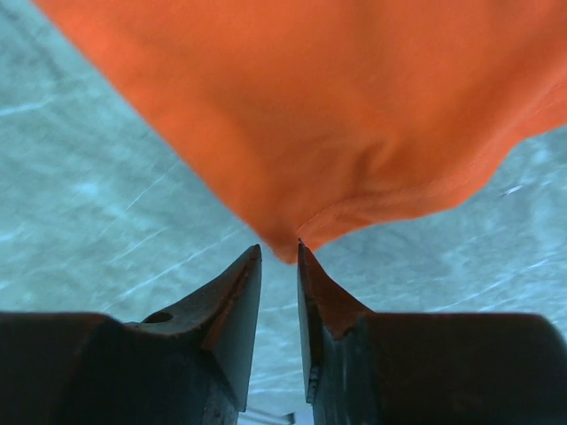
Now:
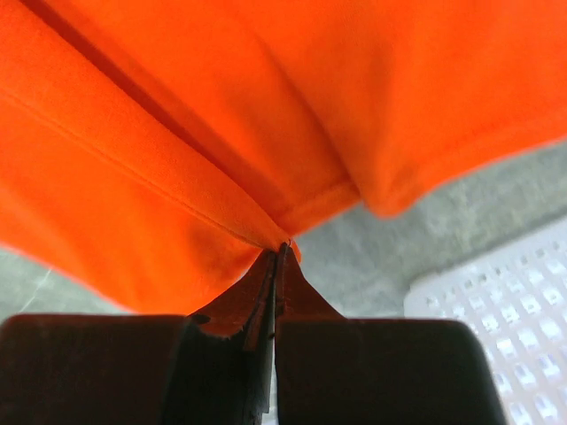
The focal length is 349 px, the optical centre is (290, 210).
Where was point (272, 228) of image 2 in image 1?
moved
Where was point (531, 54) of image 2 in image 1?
out of view
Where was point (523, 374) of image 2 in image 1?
out of view
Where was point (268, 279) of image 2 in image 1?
on the gripper
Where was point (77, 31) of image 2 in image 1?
out of view
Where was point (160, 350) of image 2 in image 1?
on the gripper
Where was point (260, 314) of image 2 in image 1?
on the gripper
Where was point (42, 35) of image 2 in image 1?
out of view
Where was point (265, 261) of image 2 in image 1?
on the gripper
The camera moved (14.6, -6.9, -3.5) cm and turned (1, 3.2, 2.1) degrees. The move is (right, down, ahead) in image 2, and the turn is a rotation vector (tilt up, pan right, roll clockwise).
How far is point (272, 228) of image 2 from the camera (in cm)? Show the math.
In image 1: it moved, so can't triangulate
Depth by eye ~ 14.9 cm
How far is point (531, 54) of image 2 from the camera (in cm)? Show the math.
In image 1: out of view, so can't triangulate
Depth by eye ~ 12.0 cm
